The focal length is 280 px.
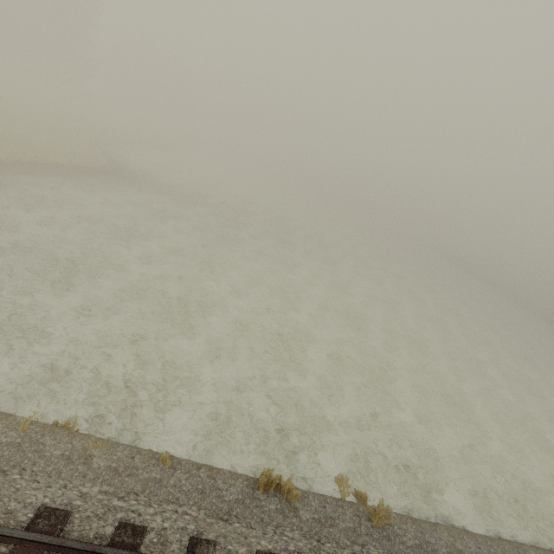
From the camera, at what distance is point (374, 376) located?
49.1ft

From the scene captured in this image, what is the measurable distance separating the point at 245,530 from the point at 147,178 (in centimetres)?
2835

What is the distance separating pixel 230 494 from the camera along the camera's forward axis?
659cm

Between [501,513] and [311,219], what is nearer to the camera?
[501,513]

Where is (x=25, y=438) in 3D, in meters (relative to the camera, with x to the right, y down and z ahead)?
(-5.42, 3.48, 5.97)

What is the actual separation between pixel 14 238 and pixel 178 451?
39.5ft

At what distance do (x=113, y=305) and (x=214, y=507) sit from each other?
8669mm

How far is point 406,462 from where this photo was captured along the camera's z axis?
10.9 m

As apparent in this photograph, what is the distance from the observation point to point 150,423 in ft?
27.4

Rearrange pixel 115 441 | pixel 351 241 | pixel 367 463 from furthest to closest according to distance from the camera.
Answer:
pixel 351 241, pixel 367 463, pixel 115 441

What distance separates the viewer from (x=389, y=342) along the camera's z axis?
62.6 feet

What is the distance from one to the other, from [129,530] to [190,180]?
110 feet

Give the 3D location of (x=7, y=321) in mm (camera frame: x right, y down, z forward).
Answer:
(-8867, 1466, 9109)

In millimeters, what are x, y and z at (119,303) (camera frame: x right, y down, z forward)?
(-6764, 1130, 11859)

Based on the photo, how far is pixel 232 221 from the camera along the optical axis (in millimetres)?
26406

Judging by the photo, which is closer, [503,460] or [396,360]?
[503,460]

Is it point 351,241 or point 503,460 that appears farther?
point 351,241

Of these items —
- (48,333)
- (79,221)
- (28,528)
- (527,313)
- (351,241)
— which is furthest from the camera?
(527,313)

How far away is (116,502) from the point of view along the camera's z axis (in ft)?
18.3

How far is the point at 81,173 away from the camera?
70.1 ft
